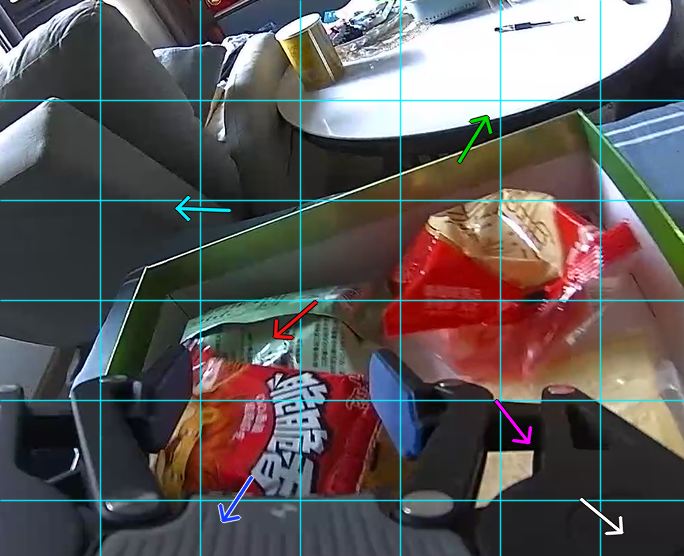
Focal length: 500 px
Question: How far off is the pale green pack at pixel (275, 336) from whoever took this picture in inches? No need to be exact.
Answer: 9

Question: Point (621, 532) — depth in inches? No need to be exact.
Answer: 2

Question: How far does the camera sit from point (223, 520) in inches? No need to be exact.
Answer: 2

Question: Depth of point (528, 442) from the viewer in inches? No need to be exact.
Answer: 3

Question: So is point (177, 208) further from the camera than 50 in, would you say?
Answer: No.

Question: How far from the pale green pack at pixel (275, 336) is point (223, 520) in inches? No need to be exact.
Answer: 7

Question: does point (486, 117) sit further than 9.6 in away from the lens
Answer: Yes.

